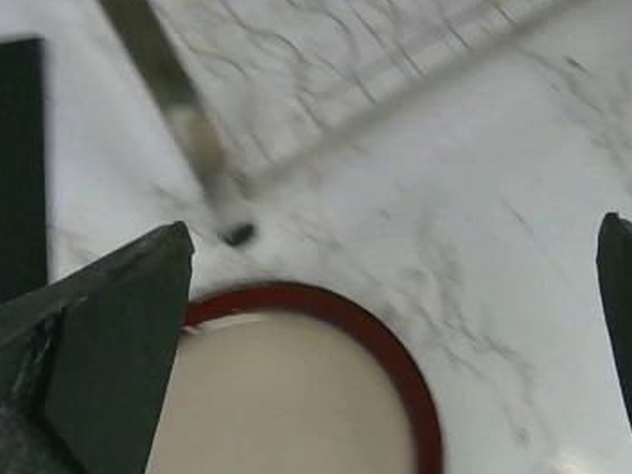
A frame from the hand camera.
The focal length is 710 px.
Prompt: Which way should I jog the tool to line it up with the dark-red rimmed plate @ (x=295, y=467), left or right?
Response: The dark-red rimmed plate @ (x=295, y=467)? left.

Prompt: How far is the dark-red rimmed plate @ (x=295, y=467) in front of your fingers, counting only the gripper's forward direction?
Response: About 0.03 metres.

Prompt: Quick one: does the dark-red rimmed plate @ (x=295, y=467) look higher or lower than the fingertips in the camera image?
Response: In the camera image, the dark-red rimmed plate @ (x=295, y=467) appears lower than the fingertips.

